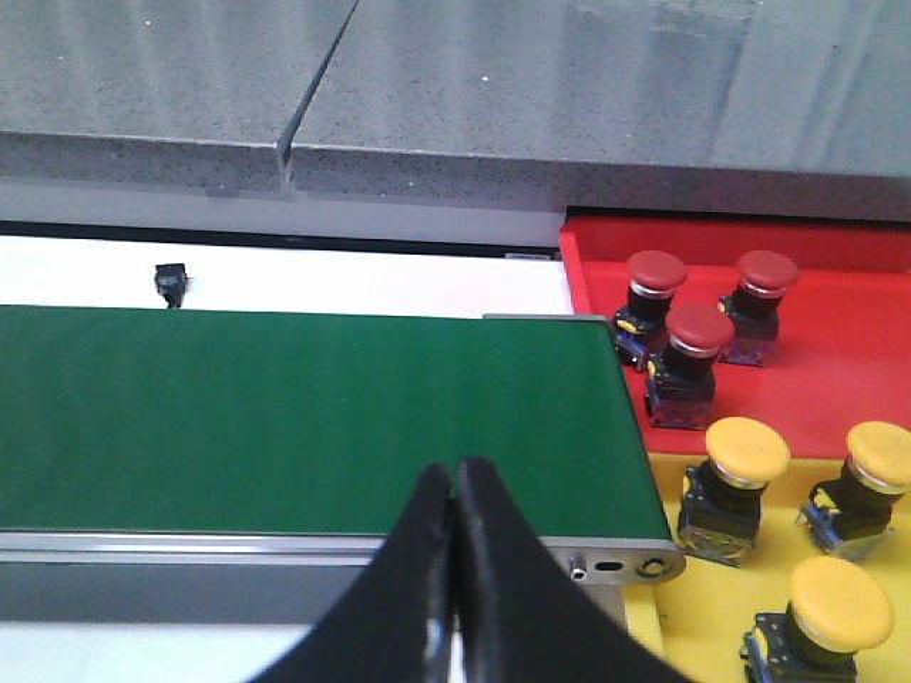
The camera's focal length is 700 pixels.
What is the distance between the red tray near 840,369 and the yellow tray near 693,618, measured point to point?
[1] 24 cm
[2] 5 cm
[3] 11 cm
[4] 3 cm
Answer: [1] 24 cm
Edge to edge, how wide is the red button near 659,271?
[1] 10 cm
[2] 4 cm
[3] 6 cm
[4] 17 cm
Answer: [2] 4 cm
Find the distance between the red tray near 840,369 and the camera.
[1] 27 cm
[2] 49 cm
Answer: [2] 49 cm
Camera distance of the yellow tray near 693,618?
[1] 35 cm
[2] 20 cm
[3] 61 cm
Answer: [1] 35 cm
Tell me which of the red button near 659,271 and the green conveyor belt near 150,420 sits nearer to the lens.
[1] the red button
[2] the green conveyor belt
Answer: [2] the green conveyor belt
